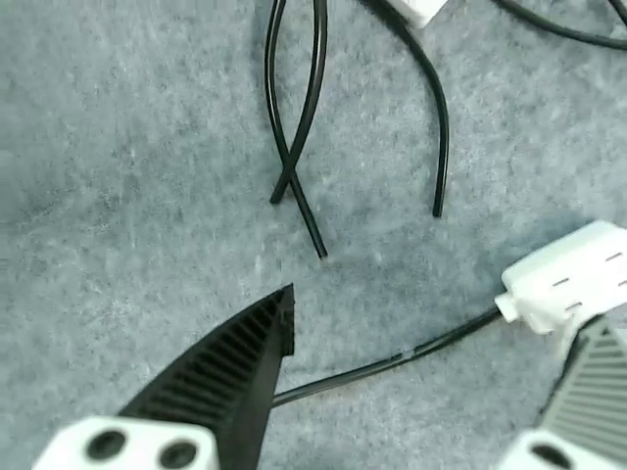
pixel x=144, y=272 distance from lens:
21.7cm
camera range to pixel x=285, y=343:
12.2cm
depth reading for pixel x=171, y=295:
21.8cm
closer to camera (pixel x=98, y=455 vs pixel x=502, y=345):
Pixel x=98, y=455
